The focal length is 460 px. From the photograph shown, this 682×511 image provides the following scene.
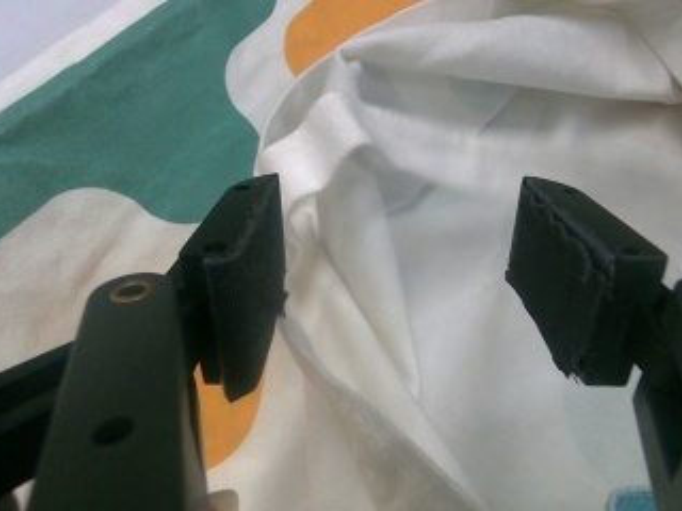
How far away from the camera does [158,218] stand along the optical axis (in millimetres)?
194

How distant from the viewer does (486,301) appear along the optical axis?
191mm

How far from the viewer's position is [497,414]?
0.171 m

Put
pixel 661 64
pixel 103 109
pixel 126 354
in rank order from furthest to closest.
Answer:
1. pixel 661 64
2. pixel 103 109
3. pixel 126 354

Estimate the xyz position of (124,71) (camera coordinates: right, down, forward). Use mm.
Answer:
(-86, -74, 190)

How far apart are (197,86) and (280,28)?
55 millimetres

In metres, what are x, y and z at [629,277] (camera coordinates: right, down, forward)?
(0.050, 0.004, 0.076)

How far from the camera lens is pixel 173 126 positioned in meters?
0.203

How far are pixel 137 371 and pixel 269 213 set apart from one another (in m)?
0.047

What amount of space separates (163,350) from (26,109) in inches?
5.84

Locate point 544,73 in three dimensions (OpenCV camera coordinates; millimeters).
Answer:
(87, -78, 192)

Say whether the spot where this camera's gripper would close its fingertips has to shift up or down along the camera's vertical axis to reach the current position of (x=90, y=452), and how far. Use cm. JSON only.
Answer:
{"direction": "down", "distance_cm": 2.6}

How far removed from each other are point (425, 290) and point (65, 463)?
154 mm

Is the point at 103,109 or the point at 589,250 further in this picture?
the point at 103,109

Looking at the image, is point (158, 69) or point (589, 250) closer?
point (589, 250)

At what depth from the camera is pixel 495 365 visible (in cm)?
17.9

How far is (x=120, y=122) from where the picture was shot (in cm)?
19.0

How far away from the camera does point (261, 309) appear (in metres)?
0.092

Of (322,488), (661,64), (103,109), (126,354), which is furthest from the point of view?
(661,64)

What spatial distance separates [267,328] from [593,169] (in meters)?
0.199

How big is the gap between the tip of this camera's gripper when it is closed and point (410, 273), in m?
0.088

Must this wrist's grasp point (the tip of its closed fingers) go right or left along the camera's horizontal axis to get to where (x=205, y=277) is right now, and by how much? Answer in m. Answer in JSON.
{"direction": "left", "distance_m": 0.034}

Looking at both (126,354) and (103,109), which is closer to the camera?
(126,354)

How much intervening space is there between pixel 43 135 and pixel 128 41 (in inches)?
2.00

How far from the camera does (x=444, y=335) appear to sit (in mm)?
183

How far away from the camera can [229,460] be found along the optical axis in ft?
0.503

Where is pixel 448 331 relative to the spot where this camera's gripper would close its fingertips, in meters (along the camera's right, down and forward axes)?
(0.032, 0.035, 0.076)
